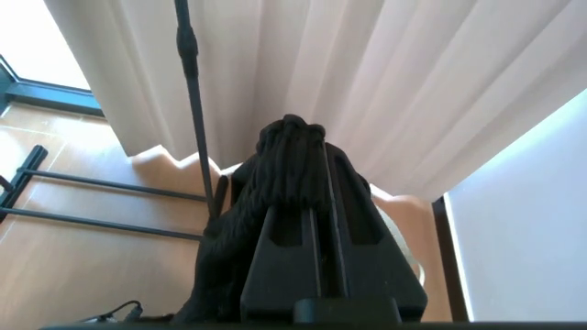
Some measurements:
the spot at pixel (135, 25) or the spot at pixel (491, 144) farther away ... the spot at pixel (491, 144)
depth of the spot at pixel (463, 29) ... 0.689 m
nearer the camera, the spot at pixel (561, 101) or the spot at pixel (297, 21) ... the spot at pixel (297, 21)
